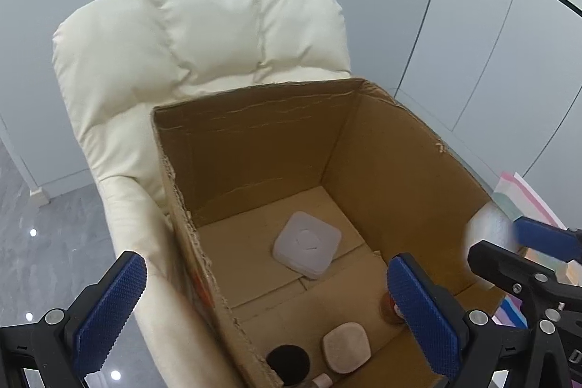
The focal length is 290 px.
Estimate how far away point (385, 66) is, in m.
1.366
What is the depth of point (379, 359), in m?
0.278
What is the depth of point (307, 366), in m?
0.288
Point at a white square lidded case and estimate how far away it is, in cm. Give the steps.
Pixel: (307, 243)
Opposite edges: (281, 230), (333, 259)
Apparent span = √((333 − 281)² + (259 − 230)²) = 60 px
Physical span ≈ 8.4 cm
Distance from the camera = focal length × physical span ÷ apparent span = 290 × 8.4 ÷ 60 = 40.6 cm
